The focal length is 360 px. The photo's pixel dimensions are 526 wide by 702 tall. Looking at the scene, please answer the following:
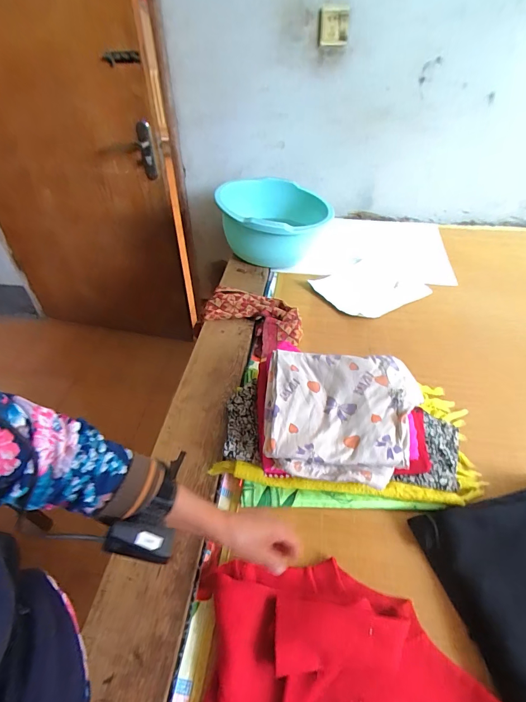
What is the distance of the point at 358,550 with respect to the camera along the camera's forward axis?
1.866ft

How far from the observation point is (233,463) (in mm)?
630

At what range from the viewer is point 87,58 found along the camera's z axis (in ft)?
3.82

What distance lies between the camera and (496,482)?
655mm

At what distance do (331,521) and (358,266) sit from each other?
2.662 ft

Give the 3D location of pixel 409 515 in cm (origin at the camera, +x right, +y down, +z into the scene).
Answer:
(24.7, 27.7, 60.8)

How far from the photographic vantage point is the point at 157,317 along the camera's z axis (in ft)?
6.07

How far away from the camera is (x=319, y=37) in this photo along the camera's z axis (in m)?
1.03

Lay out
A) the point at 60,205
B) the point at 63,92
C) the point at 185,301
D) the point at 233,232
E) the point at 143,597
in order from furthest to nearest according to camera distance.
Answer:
1. the point at 185,301
2. the point at 60,205
3. the point at 63,92
4. the point at 233,232
5. the point at 143,597

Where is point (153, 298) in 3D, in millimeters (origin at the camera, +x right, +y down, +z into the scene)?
(-539, -256, 1772)

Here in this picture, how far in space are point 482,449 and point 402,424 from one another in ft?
0.81

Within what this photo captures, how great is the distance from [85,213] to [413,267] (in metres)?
1.31

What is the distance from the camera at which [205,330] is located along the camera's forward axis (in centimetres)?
91.2

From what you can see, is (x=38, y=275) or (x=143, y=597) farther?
(x=38, y=275)

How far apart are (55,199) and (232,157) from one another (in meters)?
0.77

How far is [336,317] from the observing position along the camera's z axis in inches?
38.99

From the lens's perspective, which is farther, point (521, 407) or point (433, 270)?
point (433, 270)

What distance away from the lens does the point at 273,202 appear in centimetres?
119.9

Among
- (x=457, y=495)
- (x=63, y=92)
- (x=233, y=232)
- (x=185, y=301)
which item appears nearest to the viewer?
(x=457, y=495)

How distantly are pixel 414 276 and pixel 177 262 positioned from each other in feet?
3.35

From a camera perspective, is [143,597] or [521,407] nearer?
[143,597]

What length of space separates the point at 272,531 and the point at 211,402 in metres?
0.35

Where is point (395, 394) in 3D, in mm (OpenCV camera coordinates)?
(230, 75, 627)
